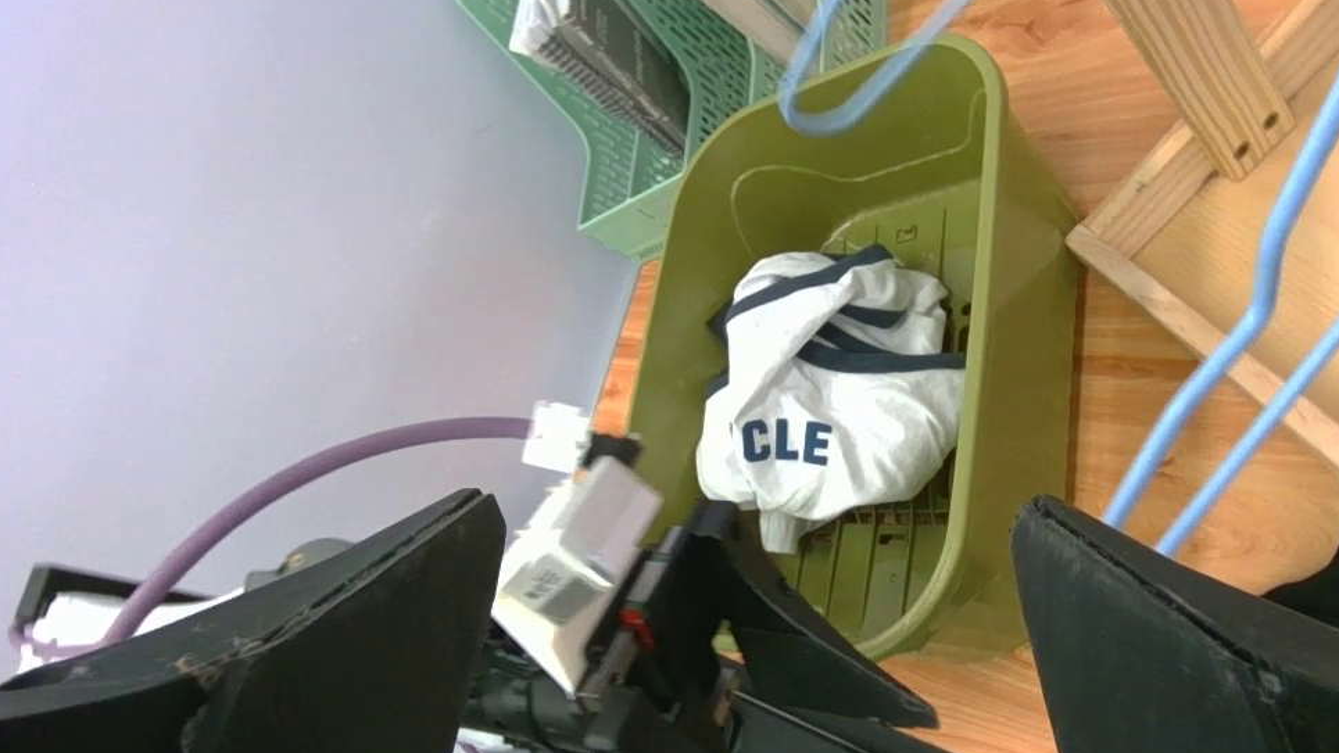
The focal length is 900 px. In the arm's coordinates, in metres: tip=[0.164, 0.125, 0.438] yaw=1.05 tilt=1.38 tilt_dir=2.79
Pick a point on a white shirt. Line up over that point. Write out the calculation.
White shirt: pixel (826, 405)
Going straight down, the gripper lands at: (1329, 709)
Offset right in the image: about -0.220 m
Offset up in the image: about 0.195 m
Image right, in the arm's axes = (cos(yaw), sin(yaw)) = (cos(1.05), sin(1.05)) = (0.498, 0.867)
Image up, in the arm's axes = (-sin(yaw), cos(yaw)) = (-0.867, 0.498)
Move = offset right * image right + offset up * image up = -0.220 * (0.498, 0.867) + 0.195 * (-0.867, 0.498) = (-0.279, -0.094) m
Target = tip + move = (0.164, 0.125) + (-0.279, -0.094) = (-0.115, 0.031) m
Distance to move = sqrt((-0.279)^2 + (-0.094)^2) = 0.294 m
Lined up to begin with (within 0.02 m)? 0.294 >= 0.02, so no
